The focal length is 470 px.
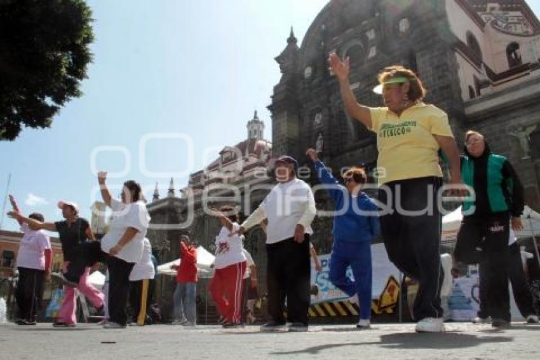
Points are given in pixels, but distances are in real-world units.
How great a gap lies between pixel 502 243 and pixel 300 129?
21.0 meters

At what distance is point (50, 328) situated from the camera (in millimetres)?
5410

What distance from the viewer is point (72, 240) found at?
630cm

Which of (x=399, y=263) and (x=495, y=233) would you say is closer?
(x=399, y=263)

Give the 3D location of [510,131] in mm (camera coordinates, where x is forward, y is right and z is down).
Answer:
(17406, 8964, -1788)

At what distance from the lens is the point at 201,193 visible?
33719 millimetres

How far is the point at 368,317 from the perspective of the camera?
4.98 metres

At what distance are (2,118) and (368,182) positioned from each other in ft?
49.2

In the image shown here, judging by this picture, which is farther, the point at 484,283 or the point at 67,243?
the point at 67,243

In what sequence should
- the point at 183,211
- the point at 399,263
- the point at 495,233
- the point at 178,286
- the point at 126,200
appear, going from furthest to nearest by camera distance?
the point at 183,211 > the point at 178,286 > the point at 126,200 > the point at 495,233 > the point at 399,263

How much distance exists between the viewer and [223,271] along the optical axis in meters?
6.42

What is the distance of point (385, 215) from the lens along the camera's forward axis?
11.4ft

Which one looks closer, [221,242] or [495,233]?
[495,233]

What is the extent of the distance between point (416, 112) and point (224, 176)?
3354cm

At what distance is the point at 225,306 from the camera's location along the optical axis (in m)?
6.43

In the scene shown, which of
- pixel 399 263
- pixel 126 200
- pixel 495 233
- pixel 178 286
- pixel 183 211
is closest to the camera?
pixel 399 263

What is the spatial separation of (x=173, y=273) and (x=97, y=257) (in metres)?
11.5

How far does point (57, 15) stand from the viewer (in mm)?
8094

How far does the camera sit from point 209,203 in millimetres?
31375

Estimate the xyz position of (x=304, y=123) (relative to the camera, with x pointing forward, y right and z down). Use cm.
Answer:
(2488, 184, -300)

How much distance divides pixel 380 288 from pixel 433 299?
7.27 meters

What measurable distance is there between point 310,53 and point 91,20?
18504 mm

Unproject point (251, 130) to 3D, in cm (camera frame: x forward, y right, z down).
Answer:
(6306, -245, -674)
